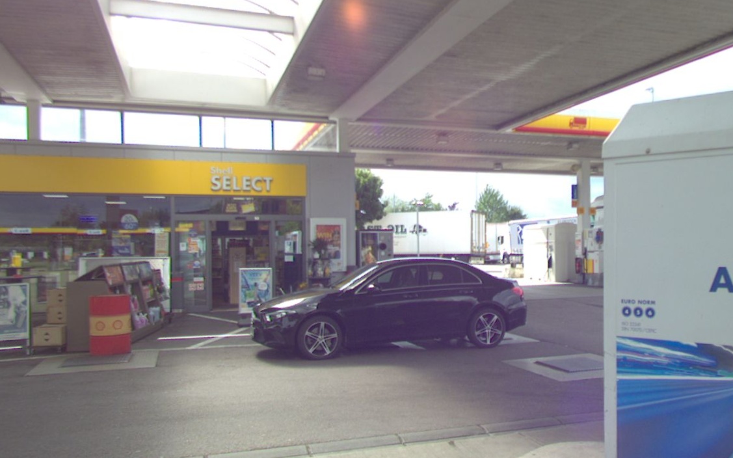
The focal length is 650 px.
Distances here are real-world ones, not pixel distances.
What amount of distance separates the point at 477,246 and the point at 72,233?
27.0 m

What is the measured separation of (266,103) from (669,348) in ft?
35.0

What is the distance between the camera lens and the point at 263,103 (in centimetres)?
1643

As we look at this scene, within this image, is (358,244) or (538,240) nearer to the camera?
(358,244)

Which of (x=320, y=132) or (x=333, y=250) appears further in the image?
(x=320, y=132)

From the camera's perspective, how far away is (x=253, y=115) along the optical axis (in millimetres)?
17428

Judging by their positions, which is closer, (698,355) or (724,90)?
(724,90)

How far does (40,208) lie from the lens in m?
22.8

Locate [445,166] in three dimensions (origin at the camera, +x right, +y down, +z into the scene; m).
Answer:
(3.49, -2.65, 27.97)

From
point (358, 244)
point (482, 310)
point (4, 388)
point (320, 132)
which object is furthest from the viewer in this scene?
point (320, 132)

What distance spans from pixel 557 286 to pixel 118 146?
53.6ft

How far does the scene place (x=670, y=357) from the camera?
8.84 m

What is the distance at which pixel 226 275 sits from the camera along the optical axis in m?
19.4

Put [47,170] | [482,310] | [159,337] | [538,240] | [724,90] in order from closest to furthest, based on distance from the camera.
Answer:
1. [724,90]
2. [482,310]
3. [159,337]
4. [47,170]
5. [538,240]

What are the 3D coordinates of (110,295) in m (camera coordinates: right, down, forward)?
(-4.15, 1.07, 11.13)

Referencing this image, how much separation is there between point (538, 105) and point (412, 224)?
2937cm

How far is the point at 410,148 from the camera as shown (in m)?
22.8

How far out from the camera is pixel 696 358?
28.1ft

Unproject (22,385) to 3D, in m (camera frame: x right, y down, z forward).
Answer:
(-4.13, 1.84, 8.34)

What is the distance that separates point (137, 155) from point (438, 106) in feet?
24.2

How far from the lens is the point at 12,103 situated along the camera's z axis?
629 inches

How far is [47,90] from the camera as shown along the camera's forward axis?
1494 cm

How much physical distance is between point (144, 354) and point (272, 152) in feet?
25.2
